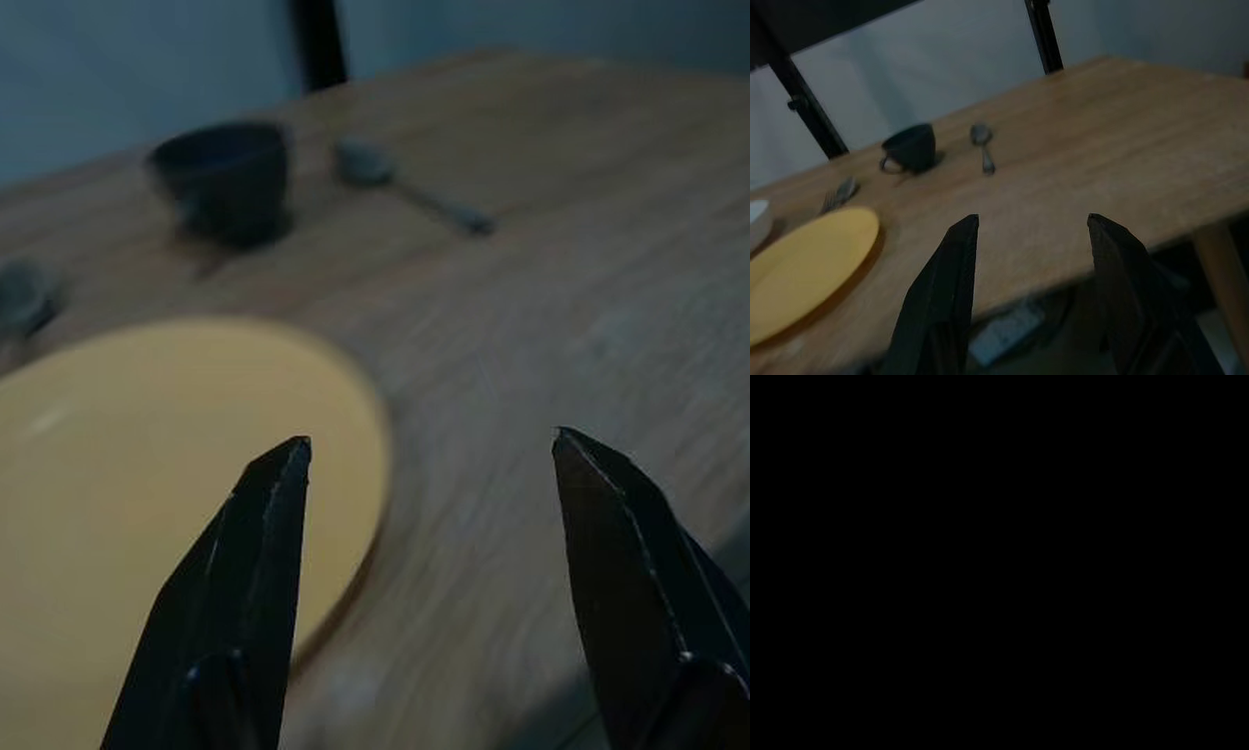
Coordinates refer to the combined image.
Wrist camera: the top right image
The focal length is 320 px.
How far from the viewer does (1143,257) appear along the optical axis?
0.081 metres

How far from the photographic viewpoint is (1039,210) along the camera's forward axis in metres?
0.326

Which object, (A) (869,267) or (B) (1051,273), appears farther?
(A) (869,267)

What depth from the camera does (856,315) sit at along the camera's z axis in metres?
0.293

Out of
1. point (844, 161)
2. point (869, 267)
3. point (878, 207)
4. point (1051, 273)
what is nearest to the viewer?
point (1051, 273)

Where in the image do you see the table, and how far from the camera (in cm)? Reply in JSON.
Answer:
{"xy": [1100, 172], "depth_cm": 34.8}

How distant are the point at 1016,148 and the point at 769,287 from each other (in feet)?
1.228

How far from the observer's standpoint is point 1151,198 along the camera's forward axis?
0.926 feet

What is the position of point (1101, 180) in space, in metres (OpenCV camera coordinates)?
(0.107, -0.003, 0.334)

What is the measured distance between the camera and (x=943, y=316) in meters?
0.066

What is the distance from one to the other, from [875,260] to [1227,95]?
0.476 metres

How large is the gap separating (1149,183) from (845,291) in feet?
1.056

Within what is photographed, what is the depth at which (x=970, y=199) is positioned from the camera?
1.320 ft

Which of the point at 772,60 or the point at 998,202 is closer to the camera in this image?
the point at 998,202

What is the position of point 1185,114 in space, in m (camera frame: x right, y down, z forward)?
(0.233, -0.087, 0.394)

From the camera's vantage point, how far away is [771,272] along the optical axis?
0.412m

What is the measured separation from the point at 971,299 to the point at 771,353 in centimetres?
31.2

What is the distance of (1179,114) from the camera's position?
40.0 centimetres
